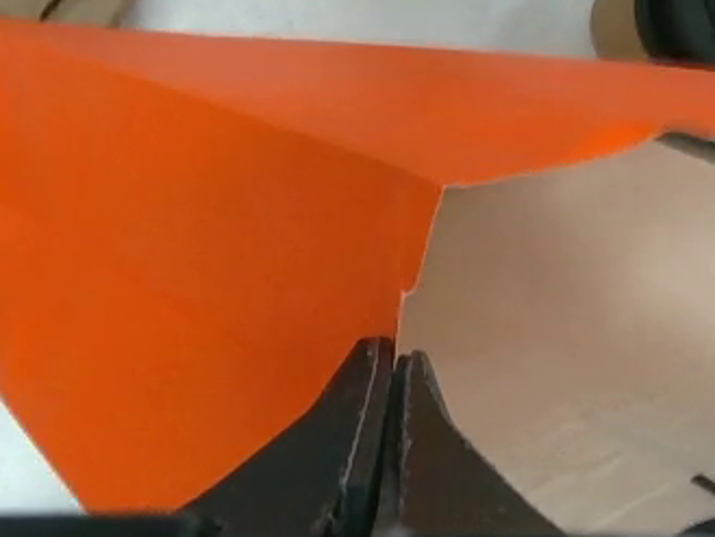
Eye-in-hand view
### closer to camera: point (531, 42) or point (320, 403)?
point (320, 403)

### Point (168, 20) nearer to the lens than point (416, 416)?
No.

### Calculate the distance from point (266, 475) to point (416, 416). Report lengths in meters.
0.024

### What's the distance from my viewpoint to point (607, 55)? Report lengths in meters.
0.491

